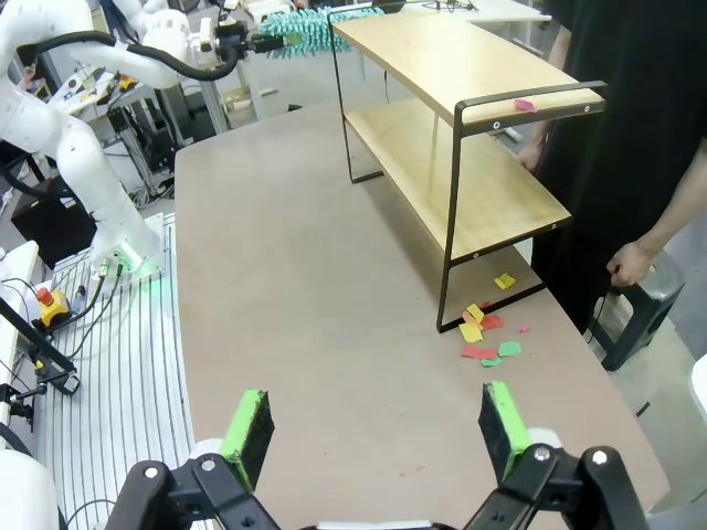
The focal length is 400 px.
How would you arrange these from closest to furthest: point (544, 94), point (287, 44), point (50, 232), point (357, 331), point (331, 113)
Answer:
1. point (544, 94)
2. point (357, 331)
3. point (287, 44)
4. point (331, 113)
5. point (50, 232)

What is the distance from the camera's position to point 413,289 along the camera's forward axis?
0.64 metres

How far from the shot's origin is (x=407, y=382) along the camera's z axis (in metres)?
0.54

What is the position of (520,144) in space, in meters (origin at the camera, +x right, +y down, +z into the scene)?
(1.099, -0.844, 2.342)

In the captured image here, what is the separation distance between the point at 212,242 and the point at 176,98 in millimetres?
2208

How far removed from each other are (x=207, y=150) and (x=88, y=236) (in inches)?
63.35

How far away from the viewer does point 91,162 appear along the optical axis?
685 mm

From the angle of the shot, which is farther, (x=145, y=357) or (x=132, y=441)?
(x=145, y=357)

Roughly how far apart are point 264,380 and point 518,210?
1.429 feet

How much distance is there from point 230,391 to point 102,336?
49.4cm

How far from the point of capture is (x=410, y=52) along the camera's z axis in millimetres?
447

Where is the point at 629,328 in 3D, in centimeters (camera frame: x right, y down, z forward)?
(94.8, 18.7, 112.4)

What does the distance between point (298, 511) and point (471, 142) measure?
23.82 inches

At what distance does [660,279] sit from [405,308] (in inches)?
41.16

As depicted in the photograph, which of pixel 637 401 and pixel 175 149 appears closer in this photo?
pixel 637 401

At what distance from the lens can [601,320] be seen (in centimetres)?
132.6

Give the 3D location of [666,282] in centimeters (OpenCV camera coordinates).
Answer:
(105.9, 2.8, 104.4)

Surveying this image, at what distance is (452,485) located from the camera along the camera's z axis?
0.44m

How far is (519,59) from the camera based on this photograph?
0.42m

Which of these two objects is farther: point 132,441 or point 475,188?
point 132,441

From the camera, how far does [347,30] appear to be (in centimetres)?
53.1

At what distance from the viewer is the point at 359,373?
558mm

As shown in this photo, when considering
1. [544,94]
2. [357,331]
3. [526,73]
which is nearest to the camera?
[544,94]
